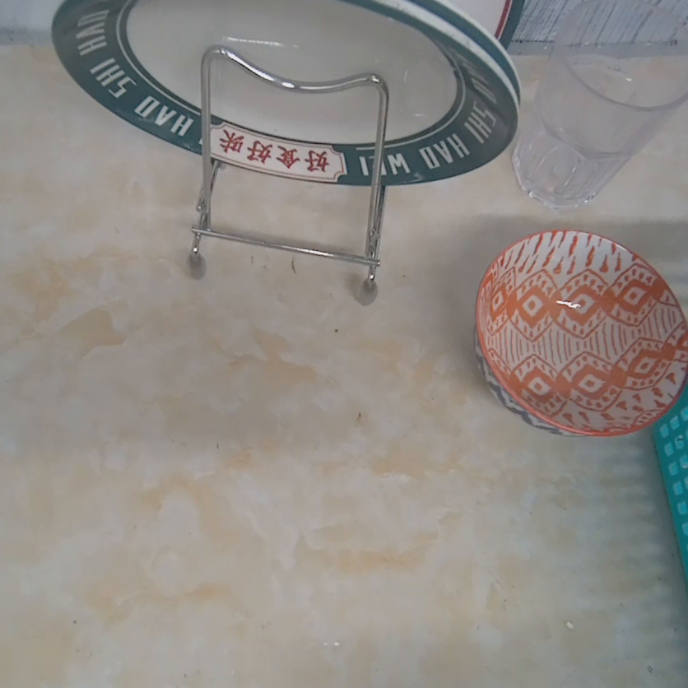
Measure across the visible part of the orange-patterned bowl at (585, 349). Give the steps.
Physical size: about 10.8 cm
Opposite edges: (580, 434), (585, 232)
Size in pixels = sqrt((585 - 580)^2 + (434 - 232)^2) = 202 px
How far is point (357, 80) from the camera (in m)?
0.240
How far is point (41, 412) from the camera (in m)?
0.326
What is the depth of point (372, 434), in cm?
32.9
